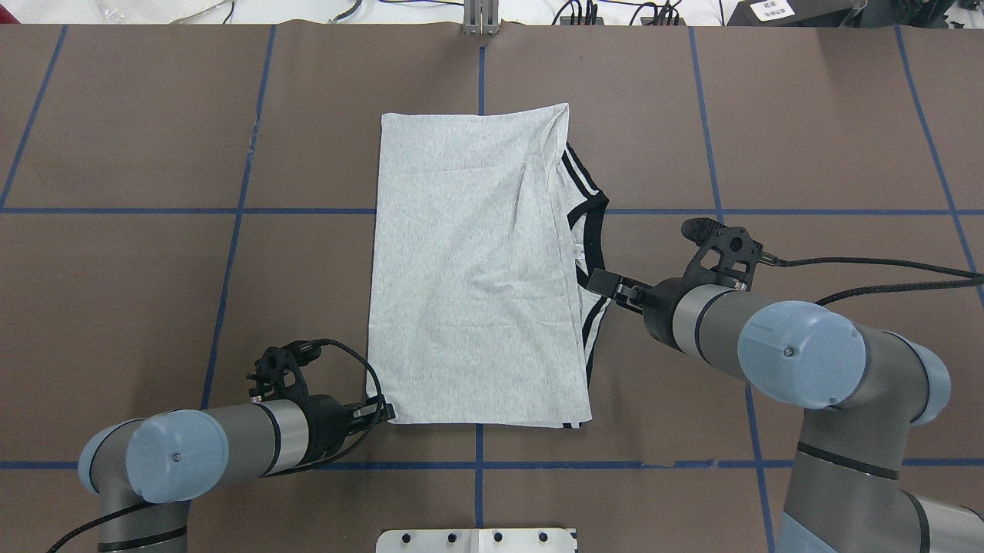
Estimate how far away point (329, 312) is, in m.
0.832
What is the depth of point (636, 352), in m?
0.818
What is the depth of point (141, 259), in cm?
85.8
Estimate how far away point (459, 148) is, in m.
0.927
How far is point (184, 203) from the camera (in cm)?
89.7
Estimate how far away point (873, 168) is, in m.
0.935
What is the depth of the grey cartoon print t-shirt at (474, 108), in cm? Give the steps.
True size ≈ 32.3 cm
Edge pixels: (381, 114), (566, 103)
Size in the image = √((566 - 381)² + (114 - 103)²) = 185 px
Focal length ≈ 540 px
Distance = focal length · true size / size in the image = 540 · 32.3 / 185 = 94.3 cm
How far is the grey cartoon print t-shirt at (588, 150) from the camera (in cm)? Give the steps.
True size ≈ 18.1 cm
Edge pixels: (566, 103), (609, 197)
Size in the image = √((609 - 566)² + (197 - 103)²) = 103 px
Distance = focal length · true size / size in the image = 540 · 18.1 / 103 = 94.9 cm
